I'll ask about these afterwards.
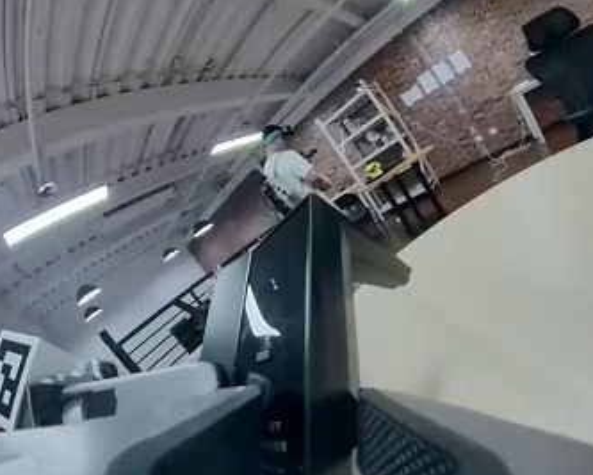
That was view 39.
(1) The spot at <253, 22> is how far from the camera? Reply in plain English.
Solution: Close to 257 cm.
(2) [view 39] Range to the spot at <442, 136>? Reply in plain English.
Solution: It's about 367 cm away.
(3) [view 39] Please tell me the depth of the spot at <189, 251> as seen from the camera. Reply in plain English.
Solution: Estimated at 589 cm.
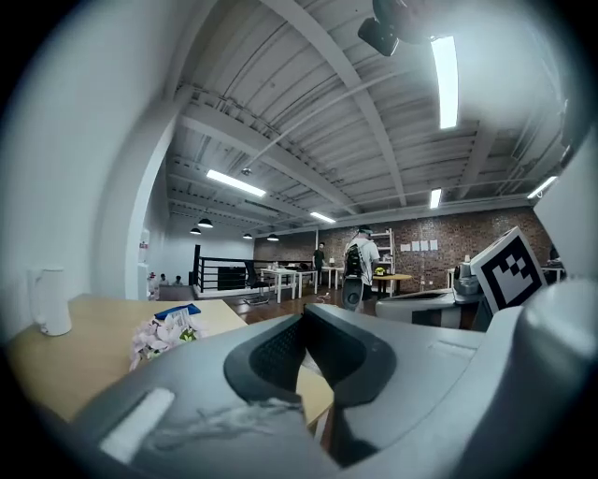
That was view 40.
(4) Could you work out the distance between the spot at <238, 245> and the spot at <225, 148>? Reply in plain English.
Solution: About 390 cm apart.
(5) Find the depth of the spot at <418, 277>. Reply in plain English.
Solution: Somewhere near 335 cm.
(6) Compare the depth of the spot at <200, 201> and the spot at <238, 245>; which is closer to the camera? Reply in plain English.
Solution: the spot at <200, 201>
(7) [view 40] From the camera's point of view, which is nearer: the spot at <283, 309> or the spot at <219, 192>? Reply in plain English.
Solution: The spot at <283, 309> is nearer.
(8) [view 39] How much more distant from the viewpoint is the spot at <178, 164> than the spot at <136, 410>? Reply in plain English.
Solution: By about 444 cm.
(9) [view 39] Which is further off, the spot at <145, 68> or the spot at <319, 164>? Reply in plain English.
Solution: The more distant is the spot at <319, 164>.
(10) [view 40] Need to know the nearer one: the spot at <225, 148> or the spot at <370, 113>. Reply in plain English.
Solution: The spot at <370, 113> sits closer.
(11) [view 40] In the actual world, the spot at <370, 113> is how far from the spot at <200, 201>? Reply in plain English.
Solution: Roughly 520 cm.
